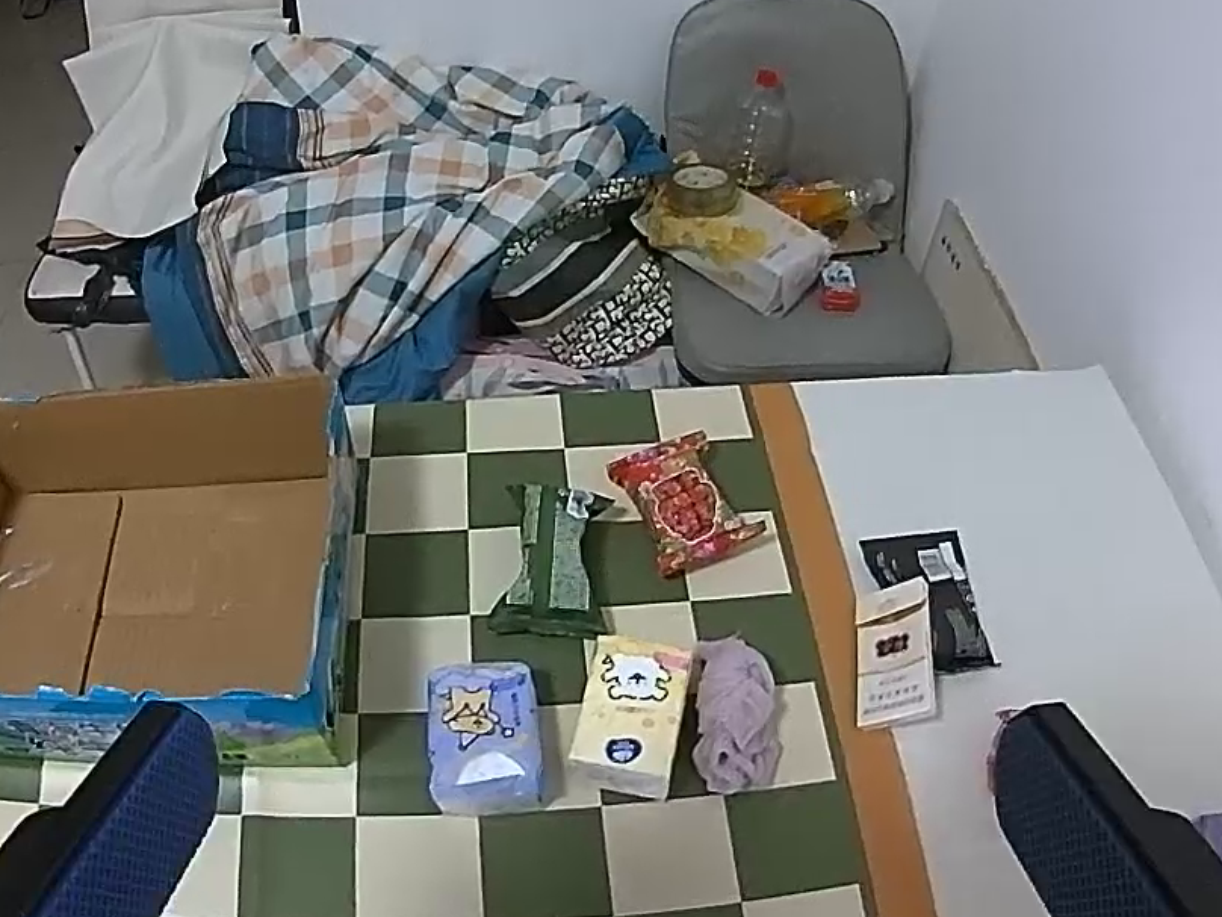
Which way must the empty cardboard box at x=130, y=581 move to be centred horizontally in the photo, right or left? right
Vertically in the image, from the blue tissue pack at x=486, y=736 to the empty cardboard box at x=130, y=581: up or down? up
If the robot picked up the red packet, which way would it have to carry it in the image to reach the blue tissue pack at x=486, y=736, down or up? down
Is the width of the cream tissue pack at x=637, y=718 smaller than 2 in? (yes/no) no
Is the blue tissue pack at x=486, y=736 thinner than 4 in in width? (yes/no) yes
I need the red packet at the empty cardboard box at x=130, y=581. Do I move it left or right in the picture? left
Across the image, toward the empty cardboard box at x=130, y=581, which way does the blue tissue pack at x=486, y=736 need to go? Left or right? left
